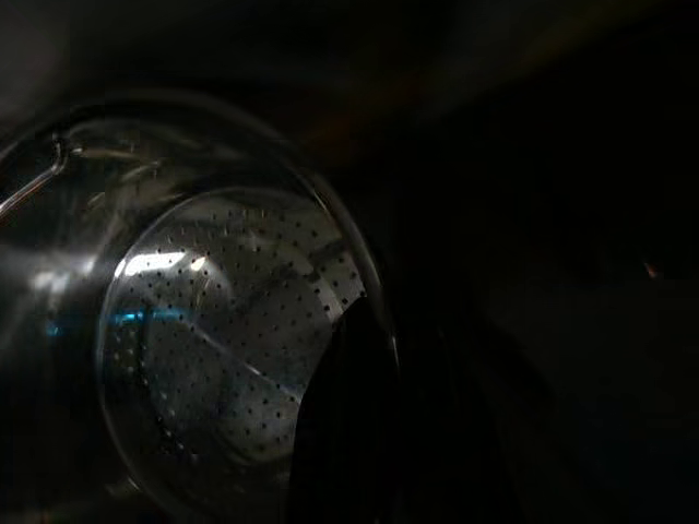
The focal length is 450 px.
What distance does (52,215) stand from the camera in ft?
0.592

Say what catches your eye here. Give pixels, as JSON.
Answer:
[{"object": "perforated steel colander", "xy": [220, 340]}]

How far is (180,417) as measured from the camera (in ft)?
0.623

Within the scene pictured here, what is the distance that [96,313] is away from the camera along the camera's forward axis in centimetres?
20.3

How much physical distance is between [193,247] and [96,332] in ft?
0.220

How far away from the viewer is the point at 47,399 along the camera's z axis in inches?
7.55

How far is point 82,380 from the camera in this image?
0.657 ft

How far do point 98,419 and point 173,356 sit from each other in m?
0.050

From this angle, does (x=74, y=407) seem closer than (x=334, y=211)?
No

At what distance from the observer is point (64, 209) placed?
180mm

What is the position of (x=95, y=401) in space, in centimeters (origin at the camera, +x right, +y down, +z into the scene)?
(-11.8, 6.7, 20.2)

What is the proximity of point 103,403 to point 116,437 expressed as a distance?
17 mm

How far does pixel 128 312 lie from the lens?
20.0 cm

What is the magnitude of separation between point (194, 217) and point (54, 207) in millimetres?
55

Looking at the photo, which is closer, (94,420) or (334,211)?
(334,211)

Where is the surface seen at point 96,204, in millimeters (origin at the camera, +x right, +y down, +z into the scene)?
(-106, -21, 183)

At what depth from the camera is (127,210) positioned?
0.186m

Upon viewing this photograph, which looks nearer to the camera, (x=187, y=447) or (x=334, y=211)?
(x=334, y=211)
